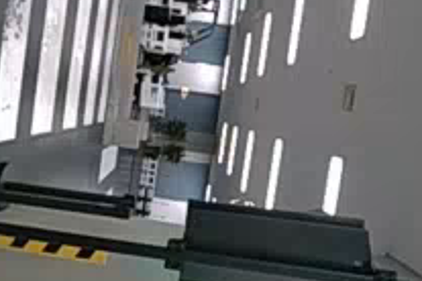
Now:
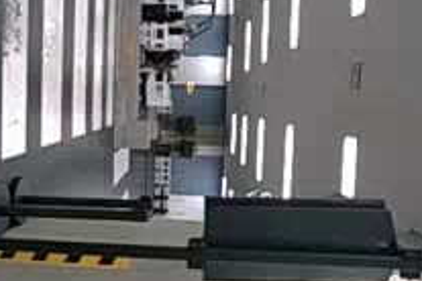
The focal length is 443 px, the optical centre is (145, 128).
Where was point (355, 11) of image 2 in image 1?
[354, 34]
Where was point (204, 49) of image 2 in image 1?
[203, 57]
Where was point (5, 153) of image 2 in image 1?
out of view
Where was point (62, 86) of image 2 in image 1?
[58, 77]
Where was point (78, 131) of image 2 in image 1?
[69, 123]
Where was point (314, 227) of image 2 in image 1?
[293, 239]
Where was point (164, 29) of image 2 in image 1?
[164, 32]
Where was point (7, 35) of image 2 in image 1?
[8, 20]
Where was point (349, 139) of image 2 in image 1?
[336, 159]
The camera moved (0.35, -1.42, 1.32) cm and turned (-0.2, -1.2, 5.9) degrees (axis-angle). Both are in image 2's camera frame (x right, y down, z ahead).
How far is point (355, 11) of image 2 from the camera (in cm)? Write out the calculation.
Same point in image 1: (354, 34)
Lens distortion: small
Without the rotation = (354, 34) rotated by (0.2, 1.2, -5.9) degrees = (355, 10)
Parallax in y = 10 - 11 = -1 px, too small to triangulate
Depth ~ 420.4 cm
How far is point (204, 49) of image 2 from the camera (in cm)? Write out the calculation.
Same point in image 1: (203, 57)
Lens distortion: small
Without the rotation = (203, 57) rotated by (0.2, 1.2, -5.9) degrees = (205, 49)
Parallax in x = 205 - 204 = 1 px, too small to triangulate
Depth ~ 1311.3 cm
